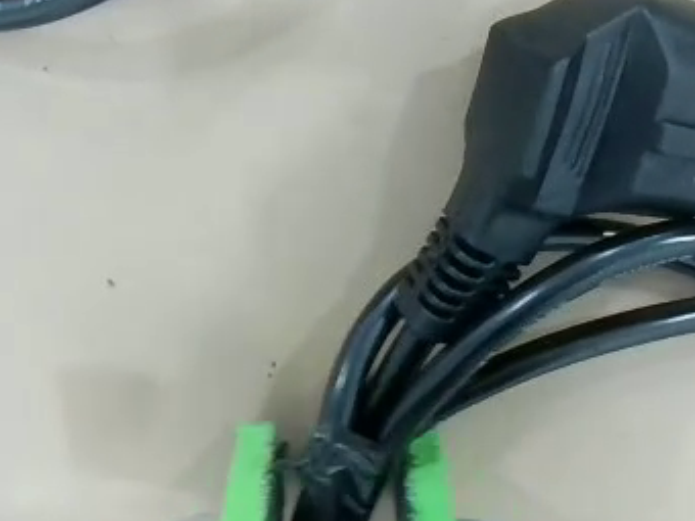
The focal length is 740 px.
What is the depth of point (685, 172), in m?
0.104
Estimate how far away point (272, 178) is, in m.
0.138
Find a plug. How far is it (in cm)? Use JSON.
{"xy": [618, 92], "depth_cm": 10.0}
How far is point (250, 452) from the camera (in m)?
0.132
